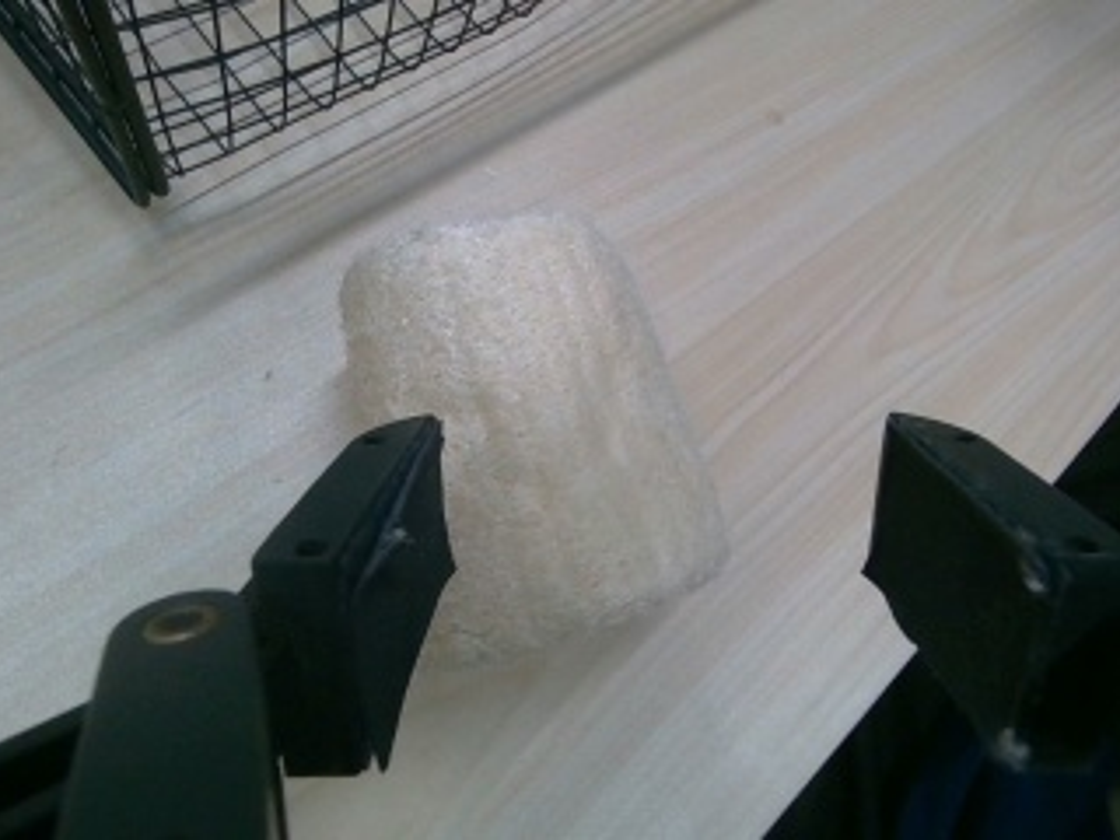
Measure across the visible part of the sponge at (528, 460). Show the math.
Actual size ≈ 7.6 cm
Edges: (439, 226), (595, 635)
Apparent size = sqrt((595 - 439)^2 + (635 - 226)^2) = 438 px
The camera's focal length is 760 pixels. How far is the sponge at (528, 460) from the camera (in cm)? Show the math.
Depth = focal length * actual size / apparent size = 760 * 7.6 / 438 = 13.2 cm
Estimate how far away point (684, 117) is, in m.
0.230
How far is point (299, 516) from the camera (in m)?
0.075
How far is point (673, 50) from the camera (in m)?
0.234
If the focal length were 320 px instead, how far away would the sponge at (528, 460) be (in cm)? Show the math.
Depth = focal length * actual size / apparent size = 320 * 7.6 / 438 = 5.6 cm
